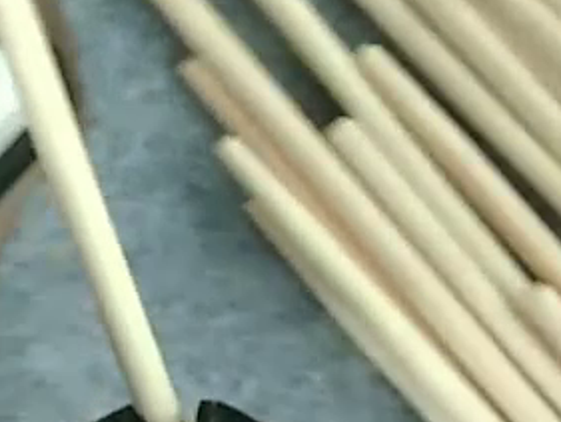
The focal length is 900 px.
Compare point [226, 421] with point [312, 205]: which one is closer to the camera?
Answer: Point [226, 421]
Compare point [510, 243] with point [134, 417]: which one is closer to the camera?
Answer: Point [134, 417]
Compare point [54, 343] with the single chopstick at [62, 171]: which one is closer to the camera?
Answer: The single chopstick at [62, 171]
